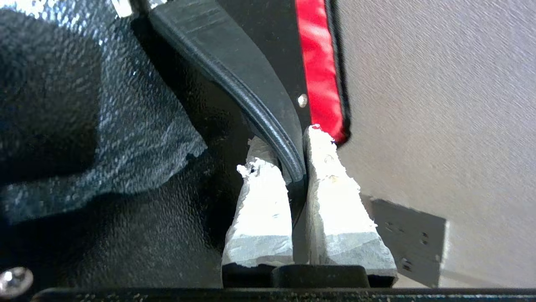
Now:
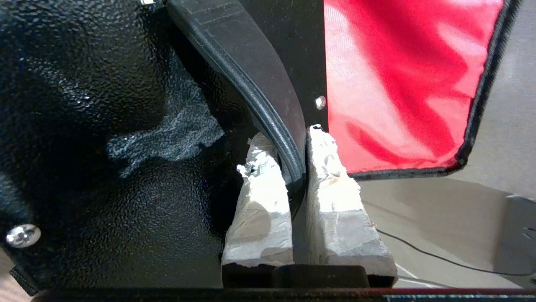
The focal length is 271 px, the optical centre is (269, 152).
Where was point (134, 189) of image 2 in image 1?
moved
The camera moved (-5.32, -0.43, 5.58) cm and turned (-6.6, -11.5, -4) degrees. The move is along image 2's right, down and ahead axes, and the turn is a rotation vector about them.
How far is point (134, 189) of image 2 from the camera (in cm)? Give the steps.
Match in image 1: it moved, so can't triangulate
Depth ≈ 10.3 cm
